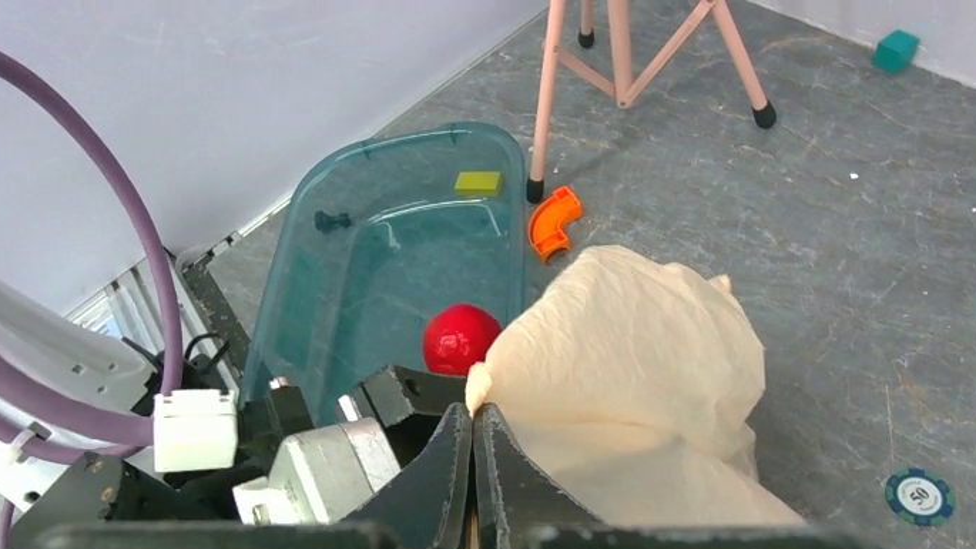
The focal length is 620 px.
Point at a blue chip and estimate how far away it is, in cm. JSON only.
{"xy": [921, 502], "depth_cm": 42.4}
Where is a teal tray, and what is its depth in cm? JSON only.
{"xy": [431, 250], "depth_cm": 66.8}
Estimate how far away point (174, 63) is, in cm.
67.5
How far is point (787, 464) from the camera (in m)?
0.462
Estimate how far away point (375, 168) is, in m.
0.671
